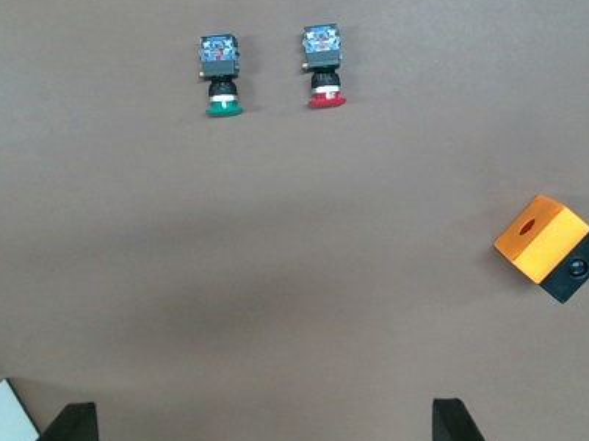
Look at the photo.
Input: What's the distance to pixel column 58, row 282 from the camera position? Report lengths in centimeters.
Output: Measured from the camera, pixel column 58, row 282 is 66.7 cm away.
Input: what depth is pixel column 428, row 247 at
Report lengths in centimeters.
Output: The camera is separated from pixel column 428, row 247 by 61.8 cm.
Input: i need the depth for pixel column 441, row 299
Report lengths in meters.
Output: Along the camera's viewing axis, pixel column 441, row 299 is 0.628 m out.
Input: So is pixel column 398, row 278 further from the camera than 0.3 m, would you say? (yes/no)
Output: yes
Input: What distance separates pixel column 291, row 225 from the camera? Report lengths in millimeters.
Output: Looking through the camera, pixel column 291, row 225 is about 627 mm away.
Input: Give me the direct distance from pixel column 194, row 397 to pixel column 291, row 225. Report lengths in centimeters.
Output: The 3D distance between pixel column 194, row 397 and pixel column 291, row 225 comes to 24.1 cm.
